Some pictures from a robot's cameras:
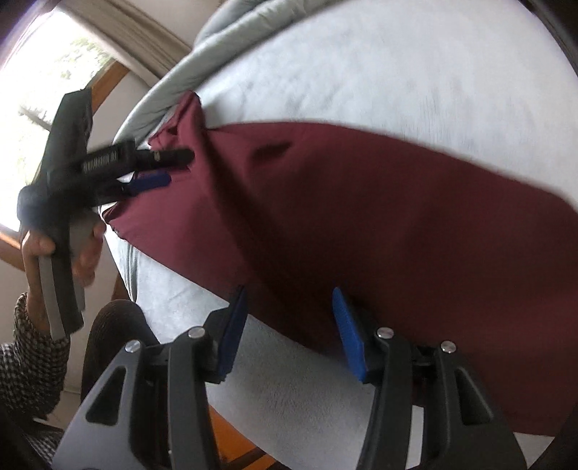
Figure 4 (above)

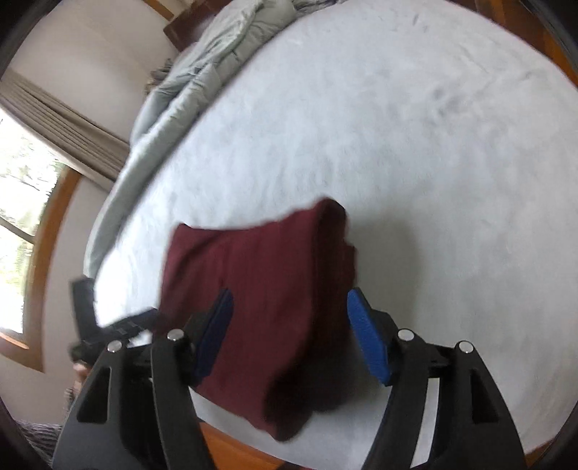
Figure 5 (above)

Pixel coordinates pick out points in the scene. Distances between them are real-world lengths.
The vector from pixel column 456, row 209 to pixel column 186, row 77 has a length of 44.8 inches.
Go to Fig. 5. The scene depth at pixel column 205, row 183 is 19.0 inches.
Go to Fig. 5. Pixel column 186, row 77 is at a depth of 29.9 inches.
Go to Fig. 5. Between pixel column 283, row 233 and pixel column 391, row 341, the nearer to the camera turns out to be pixel column 391, row 341.
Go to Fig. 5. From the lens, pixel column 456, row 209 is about 6.9 inches away.
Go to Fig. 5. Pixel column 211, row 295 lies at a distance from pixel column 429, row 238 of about 9.2 inches.
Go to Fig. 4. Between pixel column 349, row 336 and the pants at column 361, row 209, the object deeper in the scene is the pants at column 361, row 209.
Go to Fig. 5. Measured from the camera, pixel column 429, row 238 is 7.2 inches away.
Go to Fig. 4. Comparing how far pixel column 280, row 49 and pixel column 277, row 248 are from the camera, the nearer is pixel column 277, row 248.
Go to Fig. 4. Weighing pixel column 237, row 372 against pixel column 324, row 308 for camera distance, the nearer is pixel column 324, row 308.
